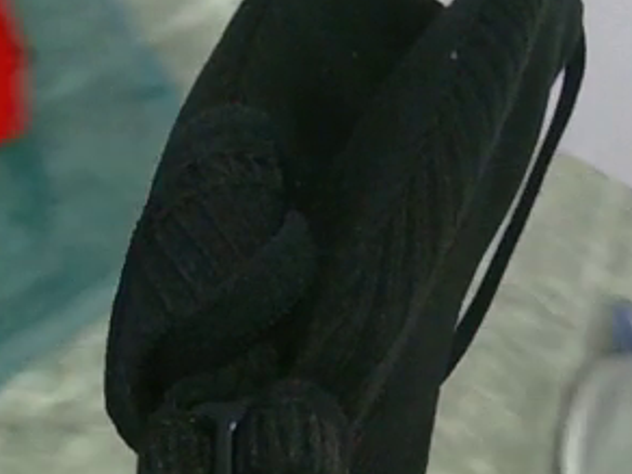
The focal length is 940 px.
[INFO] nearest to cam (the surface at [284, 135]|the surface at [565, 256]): the surface at [284, 135]
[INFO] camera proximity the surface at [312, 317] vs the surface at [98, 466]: the surface at [312, 317]
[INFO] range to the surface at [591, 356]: 68.2 cm
